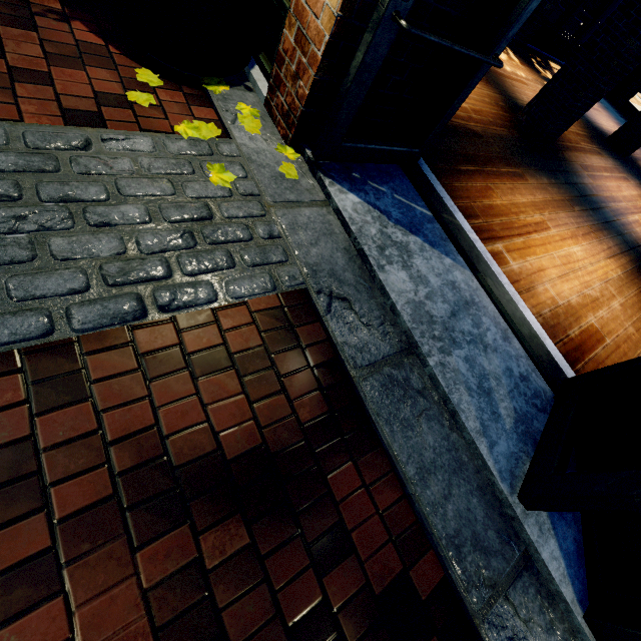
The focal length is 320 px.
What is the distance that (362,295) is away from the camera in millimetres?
2125

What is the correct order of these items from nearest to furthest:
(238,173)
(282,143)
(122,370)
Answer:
(122,370), (238,173), (282,143)

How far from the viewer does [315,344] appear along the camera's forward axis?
72.2 inches

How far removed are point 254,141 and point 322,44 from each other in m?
0.75

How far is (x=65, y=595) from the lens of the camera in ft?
3.37

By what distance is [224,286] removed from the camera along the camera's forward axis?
1.73 m

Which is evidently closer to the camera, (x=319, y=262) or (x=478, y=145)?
(x=319, y=262)

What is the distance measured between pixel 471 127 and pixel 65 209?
4.83 meters

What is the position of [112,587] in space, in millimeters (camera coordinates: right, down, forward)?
(-695, 893, 1072)

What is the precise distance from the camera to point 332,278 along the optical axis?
2.08m

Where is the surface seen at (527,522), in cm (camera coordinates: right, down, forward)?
(114, 111, 176)

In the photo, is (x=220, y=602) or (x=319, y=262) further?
(x=319, y=262)

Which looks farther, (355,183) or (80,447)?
(355,183)

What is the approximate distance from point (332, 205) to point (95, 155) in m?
1.48

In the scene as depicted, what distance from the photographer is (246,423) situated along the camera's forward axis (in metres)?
1.48

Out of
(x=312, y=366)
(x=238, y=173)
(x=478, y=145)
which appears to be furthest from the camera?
(x=478, y=145)

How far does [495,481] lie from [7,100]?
342cm

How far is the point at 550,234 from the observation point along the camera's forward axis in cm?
382

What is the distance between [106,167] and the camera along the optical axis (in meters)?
1.77

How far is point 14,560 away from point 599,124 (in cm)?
1309

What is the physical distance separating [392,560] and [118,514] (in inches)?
46.1

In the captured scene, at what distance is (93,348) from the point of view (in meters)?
1.37

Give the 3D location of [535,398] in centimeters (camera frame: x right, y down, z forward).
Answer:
(153, 55, 228)
